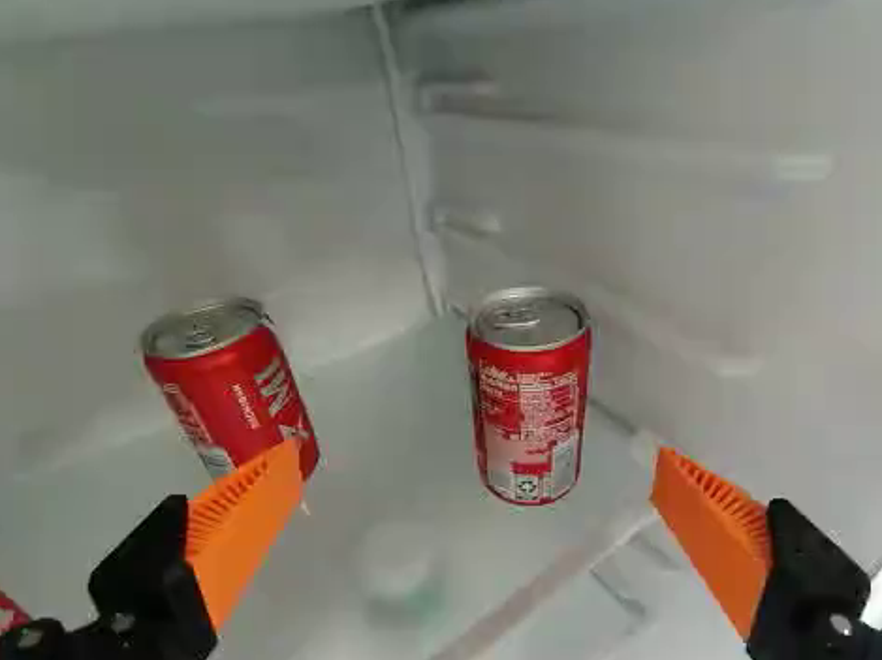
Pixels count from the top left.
Would nudging the camera leftward bring the fridge at pixel <747, 117> closer to the middle of the view?
Answer: no
To get the fridge at pixel <747, 117> out of the picture by the longest sideways route, do I slide it right or left?
Answer: left
